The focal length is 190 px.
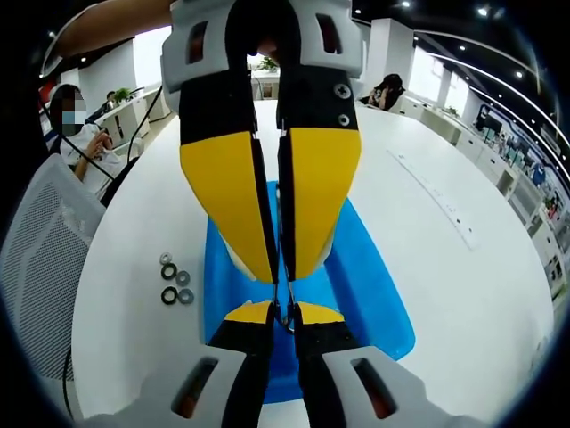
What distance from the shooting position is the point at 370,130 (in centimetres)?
46.0

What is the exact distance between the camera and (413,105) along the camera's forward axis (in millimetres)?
2072

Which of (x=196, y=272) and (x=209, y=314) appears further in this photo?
(x=196, y=272)

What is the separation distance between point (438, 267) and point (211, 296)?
24.5 cm

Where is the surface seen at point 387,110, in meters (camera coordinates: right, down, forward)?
(1.107, -1.178, 1.593)

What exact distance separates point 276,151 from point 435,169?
38.7 cm

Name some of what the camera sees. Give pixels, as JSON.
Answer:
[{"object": "thin metal tweezers", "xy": [290, 292]}]

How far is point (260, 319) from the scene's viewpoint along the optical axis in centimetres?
8.3

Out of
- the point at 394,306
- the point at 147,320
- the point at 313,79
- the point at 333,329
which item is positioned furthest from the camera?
the point at 147,320

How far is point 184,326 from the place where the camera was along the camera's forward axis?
0.124 m

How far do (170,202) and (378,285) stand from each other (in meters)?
0.260

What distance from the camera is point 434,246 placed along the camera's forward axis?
0.634 feet

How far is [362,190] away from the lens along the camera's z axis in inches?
10.27

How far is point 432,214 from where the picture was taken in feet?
0.773

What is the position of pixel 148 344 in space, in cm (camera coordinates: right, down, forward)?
(-12.2, 11.2, 10.3)

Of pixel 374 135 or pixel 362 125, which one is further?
pixel 362 125

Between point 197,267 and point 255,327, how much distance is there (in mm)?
116

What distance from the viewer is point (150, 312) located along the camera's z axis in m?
0.125
